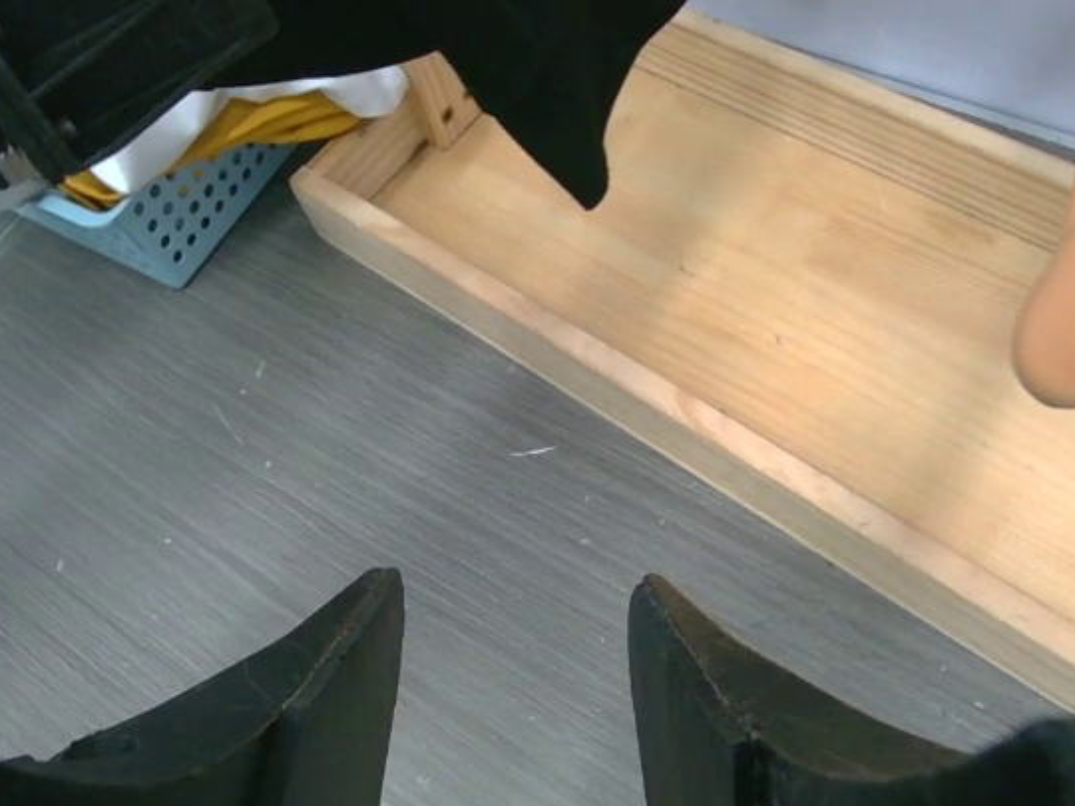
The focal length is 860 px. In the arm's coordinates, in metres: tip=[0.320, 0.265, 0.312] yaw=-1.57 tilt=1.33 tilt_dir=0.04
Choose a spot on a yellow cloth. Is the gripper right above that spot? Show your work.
Yellow cloth: pixel (305, 118)
Going straight down, the gripper lands at: (620, 791)
Offset right in the picture ≈ -0.161 m
Offset up in the picture ≈ 0.370 m
Picture right, in the arm's axes = (cos(yaw), sin(yaw)) = (cos(-1.57), sin(-1.57)) = (0.001, -1.000)
Picture up, in the arm's axes = (-sin(yaw), cos(yaw)) = (1.000, 0.001)
Move = offset right · picture right + offset up · picture up = -0.161 · (0.001, -1.000) + 0.370 · (1.000, 0.001) = (0.370, 0.161) m
Target = tip + move = (0.320, 0.265) + (0.370, 0.161) = (0.690, 0.426) m
Distance to move = √(0.370² + 0.161²) = 0.404 m
Lined up (within 0.02 m)? 0.404 ≥ 0.02, so no
